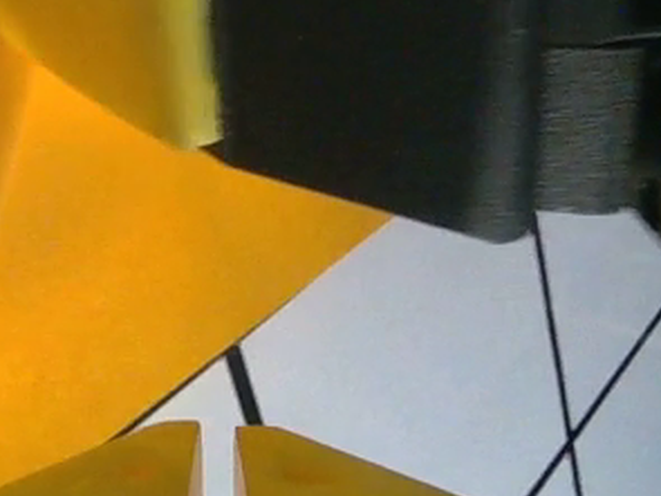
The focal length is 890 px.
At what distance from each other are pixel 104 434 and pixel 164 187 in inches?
1.50

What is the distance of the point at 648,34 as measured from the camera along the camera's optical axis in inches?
3.76

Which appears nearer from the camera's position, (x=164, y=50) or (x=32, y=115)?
(x=164, y=50)

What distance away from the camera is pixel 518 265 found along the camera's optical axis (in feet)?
0.74

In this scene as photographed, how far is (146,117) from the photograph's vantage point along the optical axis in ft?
0.30

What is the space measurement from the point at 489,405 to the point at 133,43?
0.515 ft

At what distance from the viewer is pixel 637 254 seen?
281 mm

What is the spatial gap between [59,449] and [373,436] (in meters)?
0.08

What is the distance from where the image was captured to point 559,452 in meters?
0.26

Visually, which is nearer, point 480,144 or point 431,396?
point 480,144

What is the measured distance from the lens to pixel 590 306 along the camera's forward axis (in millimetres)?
260

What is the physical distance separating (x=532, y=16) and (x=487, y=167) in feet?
0.05

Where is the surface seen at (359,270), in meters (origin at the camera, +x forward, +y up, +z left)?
(0.175, -0.004, -0.005)

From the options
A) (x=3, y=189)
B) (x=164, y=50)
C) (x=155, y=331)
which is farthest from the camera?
(x=155, y=331)

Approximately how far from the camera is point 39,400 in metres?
0.12

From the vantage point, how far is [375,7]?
84mm

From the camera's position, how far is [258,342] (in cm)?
15.6

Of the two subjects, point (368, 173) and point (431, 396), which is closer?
point (368, 173)

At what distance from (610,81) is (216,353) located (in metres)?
0.08

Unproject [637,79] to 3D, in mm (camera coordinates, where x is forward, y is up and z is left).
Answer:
(98, 18, -32)

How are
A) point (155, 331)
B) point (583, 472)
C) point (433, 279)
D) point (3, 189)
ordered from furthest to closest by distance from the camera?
point (583, 472) → point (433, 279) → point (155, 331) → point (3, 189)

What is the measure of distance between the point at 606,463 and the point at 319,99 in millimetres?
223

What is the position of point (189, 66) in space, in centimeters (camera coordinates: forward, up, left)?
(8.7, 1.8, 1.4)
